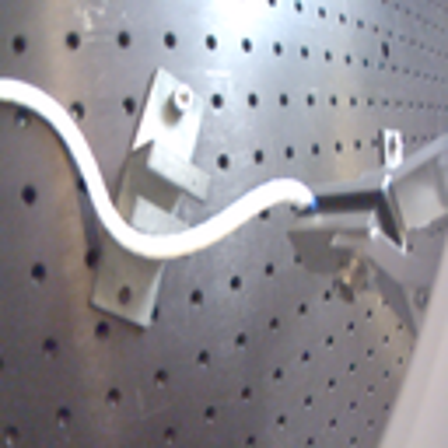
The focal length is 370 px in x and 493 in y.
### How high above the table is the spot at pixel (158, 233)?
roughly 2.5 cm

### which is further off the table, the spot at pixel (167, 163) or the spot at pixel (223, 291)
the spot at pixel (167, 163)

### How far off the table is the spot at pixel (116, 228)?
roughly 1.6 cm

